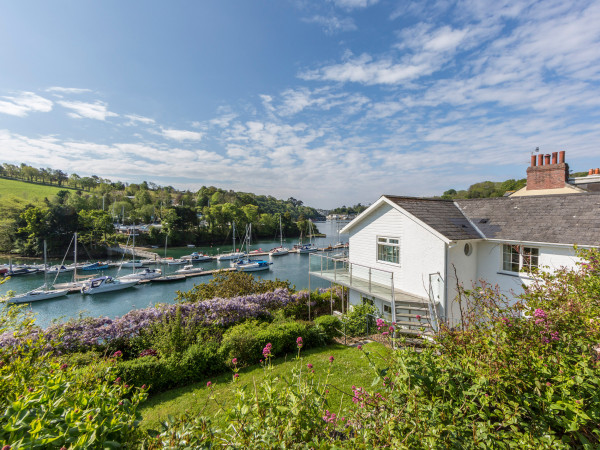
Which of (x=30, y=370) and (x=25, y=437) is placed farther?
(x=30, y=370)

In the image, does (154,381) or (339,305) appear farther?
(339,305)

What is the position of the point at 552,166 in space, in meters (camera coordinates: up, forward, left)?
(3.02, 13.38, -13.05)

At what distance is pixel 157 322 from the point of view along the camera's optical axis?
9.52 m

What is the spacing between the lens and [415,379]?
2.41m

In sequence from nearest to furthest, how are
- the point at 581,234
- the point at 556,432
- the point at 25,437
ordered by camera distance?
the point at 25,437
the point at 556,432
the point at 581,234

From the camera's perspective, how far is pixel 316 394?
7.79 feet

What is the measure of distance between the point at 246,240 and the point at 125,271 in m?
34.8

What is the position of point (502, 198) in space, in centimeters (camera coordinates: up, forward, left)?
(120, 1177, -920)

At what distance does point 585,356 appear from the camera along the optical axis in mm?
2404

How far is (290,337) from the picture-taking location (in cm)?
937

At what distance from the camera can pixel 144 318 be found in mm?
10445

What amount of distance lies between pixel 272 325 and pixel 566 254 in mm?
10651

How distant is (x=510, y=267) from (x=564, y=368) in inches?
396

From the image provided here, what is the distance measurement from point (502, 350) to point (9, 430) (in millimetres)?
3760

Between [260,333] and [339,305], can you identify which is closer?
[260,333]

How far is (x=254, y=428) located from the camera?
2.02 metres

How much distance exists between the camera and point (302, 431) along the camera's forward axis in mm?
2166

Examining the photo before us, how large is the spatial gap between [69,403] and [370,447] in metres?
2.27

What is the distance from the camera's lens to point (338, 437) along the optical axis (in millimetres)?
2252

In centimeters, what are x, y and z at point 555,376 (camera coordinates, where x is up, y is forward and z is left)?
(-135, 231, -228)

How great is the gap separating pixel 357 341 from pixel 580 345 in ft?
27.6

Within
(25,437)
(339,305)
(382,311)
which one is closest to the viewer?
(25,437)
